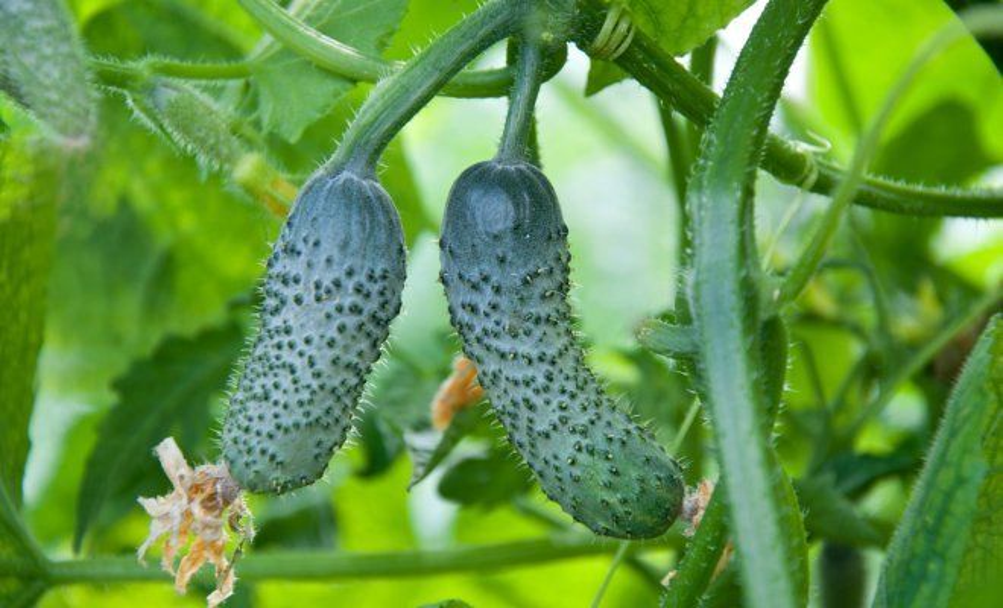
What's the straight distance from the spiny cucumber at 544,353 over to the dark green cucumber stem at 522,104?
53 mm.
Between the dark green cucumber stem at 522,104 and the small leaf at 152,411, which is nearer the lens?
The dark green cucumber stem.
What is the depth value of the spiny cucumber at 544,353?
498 mm.
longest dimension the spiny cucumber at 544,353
85 mm.
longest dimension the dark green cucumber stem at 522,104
27 mm.
